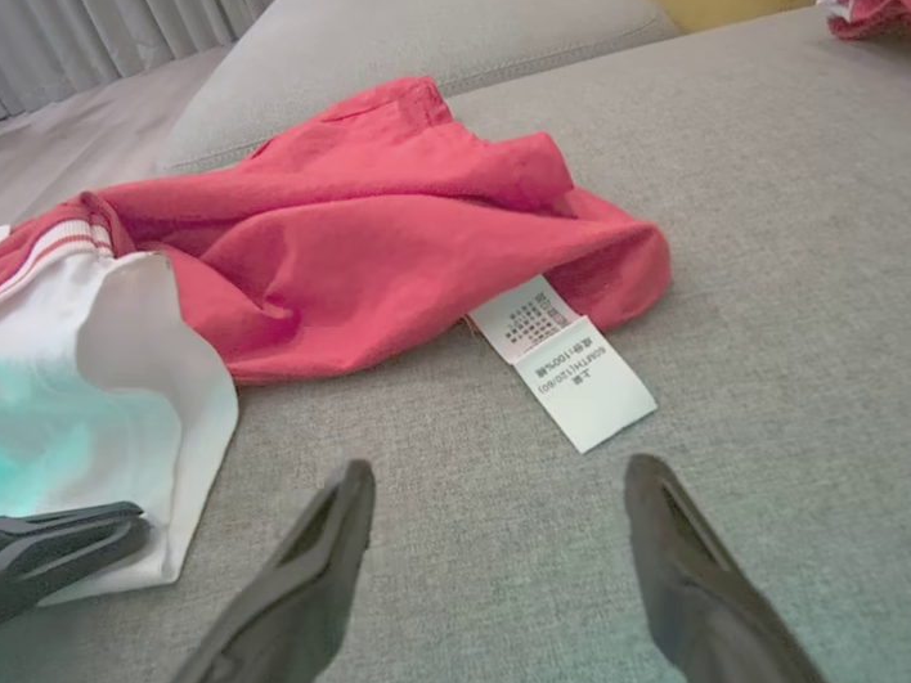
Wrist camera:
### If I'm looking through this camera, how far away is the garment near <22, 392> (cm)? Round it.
18 cm

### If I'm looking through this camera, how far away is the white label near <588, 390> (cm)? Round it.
17 cm

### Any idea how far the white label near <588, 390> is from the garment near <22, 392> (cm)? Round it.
16 cm

